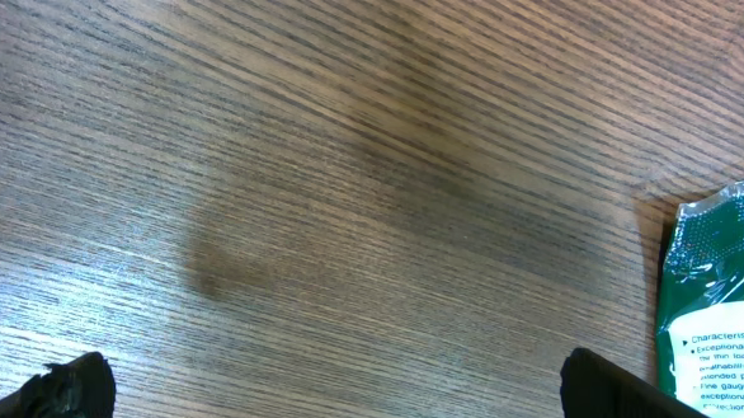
Q1. What is the depth gap between the gripper fingertips and the package at (706, 286), along the approach direction only?
a: 0.044 m b: 0.071 m
A1. a

Q2. How far is the package at (706, 286) displaced sideways from the gripper fingers?
a: 0.121 m to the right b: 0.121 m to the left
A2. a

